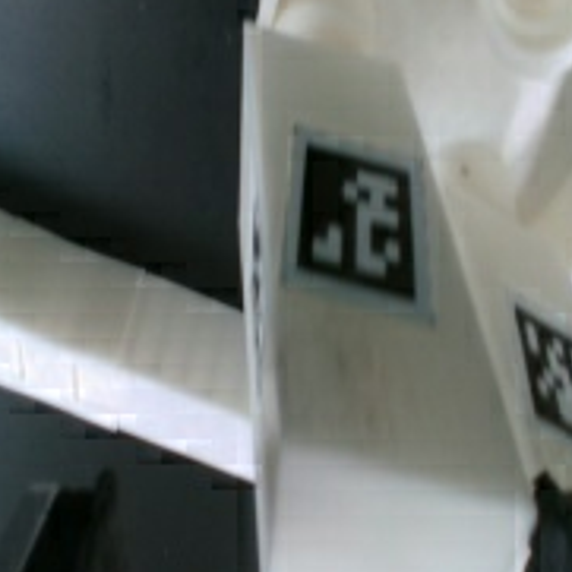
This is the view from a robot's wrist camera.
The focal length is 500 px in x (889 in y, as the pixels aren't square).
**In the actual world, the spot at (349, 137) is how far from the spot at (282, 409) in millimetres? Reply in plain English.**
In the real scene, the spot at (349, 137) and the spot at (282, 409) are separated by 43 millimeters, point to point.

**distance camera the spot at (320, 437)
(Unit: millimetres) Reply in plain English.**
The camera's distance to the spot at (320, 437) comes out to 75 millimeters.

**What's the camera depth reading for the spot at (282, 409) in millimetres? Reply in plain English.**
The spot at (282, 409) has a depth from the camera of 76 millimeters.

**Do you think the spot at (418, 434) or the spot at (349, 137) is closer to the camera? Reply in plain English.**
Between the spot at (418, 434) and the spot at (349, 137), the one more in the foreground is the spot at (418, 434).

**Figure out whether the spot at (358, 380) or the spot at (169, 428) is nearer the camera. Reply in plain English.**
Of the spot at (169, 428) and the spot at (358, 380), the shallower in depth is the spot at (358, 380).

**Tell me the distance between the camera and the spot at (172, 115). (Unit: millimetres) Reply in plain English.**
In camera coordinates, the spot at (172, 115) has a depth of 178 millimeters.

